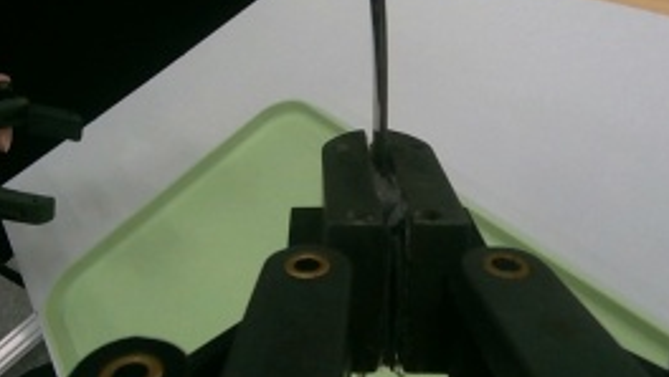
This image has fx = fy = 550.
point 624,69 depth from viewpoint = 39 cm
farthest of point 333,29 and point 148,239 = point 333,29
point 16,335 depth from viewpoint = 141 cm
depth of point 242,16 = 63 cm
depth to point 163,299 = 40 cm
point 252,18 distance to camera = 62 cm
